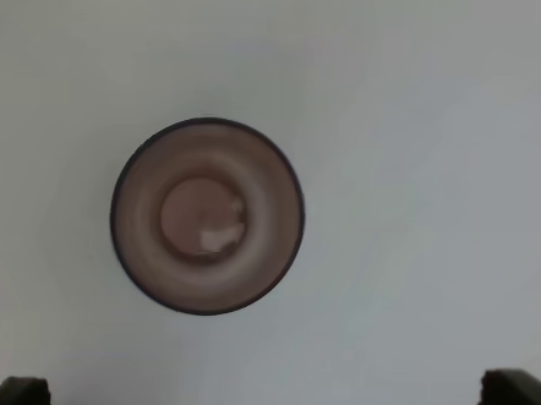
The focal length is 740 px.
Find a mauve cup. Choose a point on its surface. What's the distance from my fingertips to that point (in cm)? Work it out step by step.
Where the fingertips would meet: at (261, 399), depth ~ 12.4 cm
Mauve cup: at (207, 203), depth ~ 35.3 cm
Ahead = object depth - fingertip depth = 35.3 - 12.4 = 22.9 cm
Right of the fingertips ~ -1.9 cm
Down from the fingertips ~ -3.7 cm
Straight-line distance = sqrt(ahead**2 + right**2 + down**2) = sqrt(22.9**2 + (-1.9)**2 + (-3.7)**2) = 23.3 cm
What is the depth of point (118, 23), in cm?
34.7
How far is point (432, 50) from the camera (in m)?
0.360
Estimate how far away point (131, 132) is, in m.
0.349
